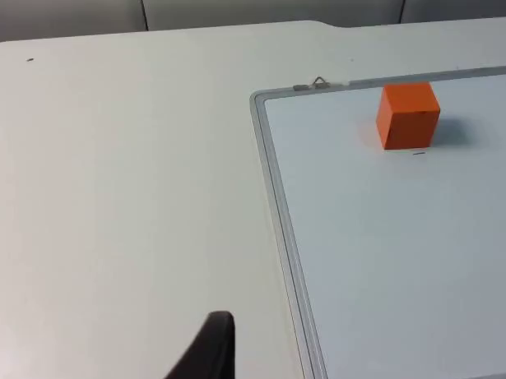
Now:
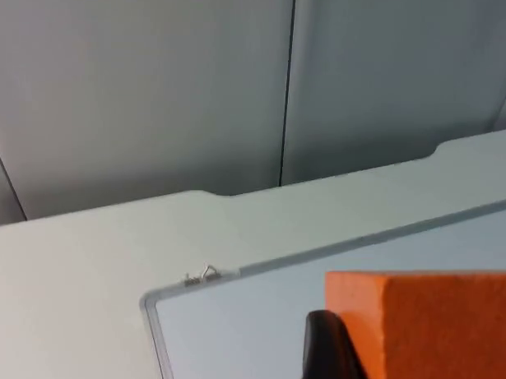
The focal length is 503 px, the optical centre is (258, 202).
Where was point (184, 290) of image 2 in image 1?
[293, 93]
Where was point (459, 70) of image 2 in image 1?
out of view
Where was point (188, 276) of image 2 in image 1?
[296, 83]
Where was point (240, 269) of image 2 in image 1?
[350, 82]
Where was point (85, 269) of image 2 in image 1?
[202, 70]
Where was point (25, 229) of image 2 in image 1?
[151, 37]
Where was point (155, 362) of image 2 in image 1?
[260, 141]
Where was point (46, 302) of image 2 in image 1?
[166, 90]
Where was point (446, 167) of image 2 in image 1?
out of view
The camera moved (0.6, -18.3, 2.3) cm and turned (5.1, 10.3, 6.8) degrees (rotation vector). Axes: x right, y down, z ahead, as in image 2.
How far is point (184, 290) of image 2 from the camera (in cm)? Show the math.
Match in image 1: (293, 93)
Lens distortion: small
With the camera's turn undone = (293, 93) rotated by (-5.1, -10.3, -6.8) degrees = (192, 141)
Disparity in y = 141 - 290 = -149 px
Pixels from centre = 141 - 202 = -61 px
Depth = (focal length * move down - pixels from centre * move ahead) / disparity = (503 * (-18.3) - (-61) * 2.3) / (-149) = (-9204.9 - (-140.3)) / (-149) = -9064.6 / (-149) = 60.8 cm
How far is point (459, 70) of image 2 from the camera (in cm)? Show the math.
Match in image 1: out of view, so can't triangulate
Estimated depth ~ 79.2 cm
